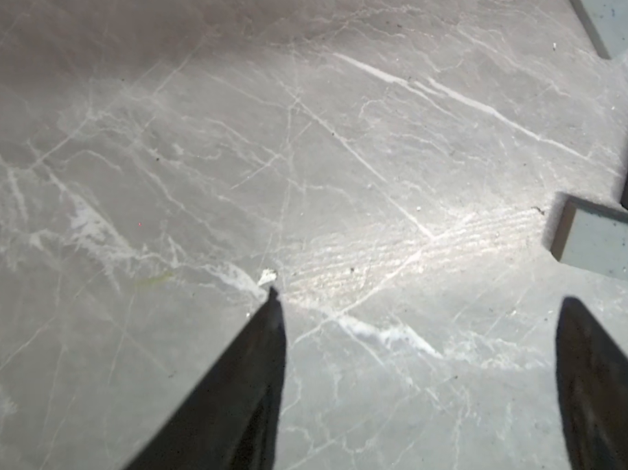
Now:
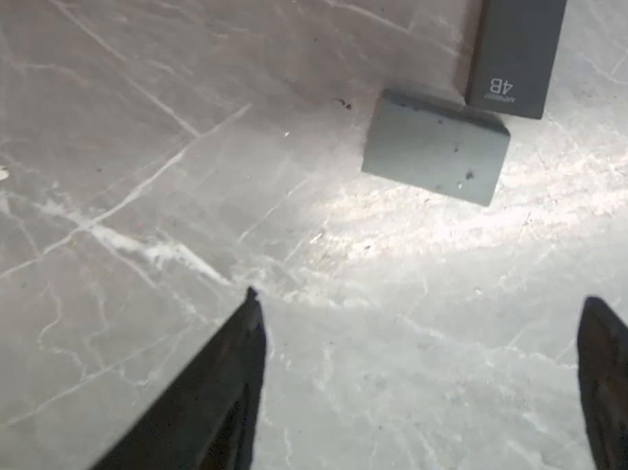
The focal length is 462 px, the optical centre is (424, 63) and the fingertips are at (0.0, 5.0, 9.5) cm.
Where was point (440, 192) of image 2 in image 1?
[609, 275]
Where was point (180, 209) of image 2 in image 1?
[411, 298]
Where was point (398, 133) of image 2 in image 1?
[586, 233]
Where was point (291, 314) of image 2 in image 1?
[485, 378]
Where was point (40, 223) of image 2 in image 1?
[296, 316]
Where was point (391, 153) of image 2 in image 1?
[580, 248]
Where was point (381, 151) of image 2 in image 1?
[573, 247]
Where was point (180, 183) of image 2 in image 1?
[414, 277]
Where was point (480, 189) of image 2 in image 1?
out of view
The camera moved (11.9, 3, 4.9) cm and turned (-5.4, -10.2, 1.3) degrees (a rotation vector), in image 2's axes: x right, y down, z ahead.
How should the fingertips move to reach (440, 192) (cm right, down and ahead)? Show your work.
Same point in image 1: (609, 275)
Lens distortion: small
With the camera's turn undone = (609, 275) rotated by (5.4, 10.2, -1.3) degrees = (708, 236)
Shift in x = 708 - 440 = 268 px
Pixels from centre = 708 - 424 = 284 px
Depth = (focal length · move right - pixels from centre · move ahead) / shift = (462 · 11.9 - 284 · 4.9) / 268 = (5497.8 - 1391.6) / 268 = 4106.2 / 268 = 15.3 cm
Right of the camera ≈ 0.5 cm
Down from the camera ≈ 4.0 cm
From the fingertips = (right, down, depth) - fingertips = (0.5, 4.0, 15.3) - (0.0, 5.0, 9.5) = (0.5, -1.0, 5.8) cm
Between the fingers? no
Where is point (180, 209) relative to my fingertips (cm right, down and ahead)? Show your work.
Same point in image 1: (411, 298)
Lens distortion: small
With the camera's turn undone = (411, 298) rotated by (5.4, 10.2, -1.3) degrees = (497, 247)
Shift in x = 497 - 180 = 317 px
Pixels from centre = 497 - 424 = 73 px
Depth = (focal length · move right - pixels from centre · move ahead) / shift = (462 · 11.9 - 73 · 4.9) / 317 = (5497.8 - 357.7) / 317 = 5140.1 / 317 = 16.2 cm
Right of the camera ≈ -8.5 cm
Down from the camera ≈ 4.8 cm
From the fingertips = (right, down, depth) - fingertips = (-8.5, 4.8, 16.2) - (0.0, 5.0, 9.5) = (-8.5, -0.2, 6.7) cm
Between the fingers? no
